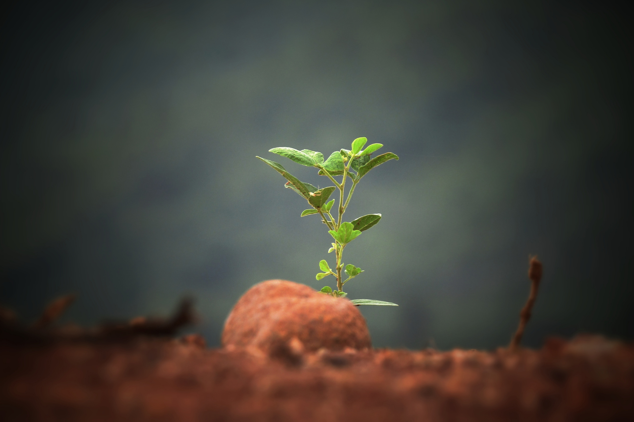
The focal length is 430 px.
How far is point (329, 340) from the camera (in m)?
0.291
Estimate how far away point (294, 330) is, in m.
0.284
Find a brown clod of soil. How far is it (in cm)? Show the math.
Location: (293, 320)
Edges: (227, 317), (367, 327)
Size in pixels = √((367 − 227)² + (327 − 317)²) = 140 px
True size ≈ 9.9 cm
Distance from the camera = focal length × true size / size in pixels = 430 × 9.9 / 140 = 30.4 cm
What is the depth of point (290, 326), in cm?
28.6
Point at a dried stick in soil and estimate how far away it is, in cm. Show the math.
Location: (528, 303)
Edges: (513, 351), (539, 261)
Size in pixels = √((539 − 513)² + (351 − 261)²) = 94 px
True size ≈ 5.8 cm
Distance from the camera = focal length × true size / size in pixels = 430 × 5.8 / 94 = 26.5 cm
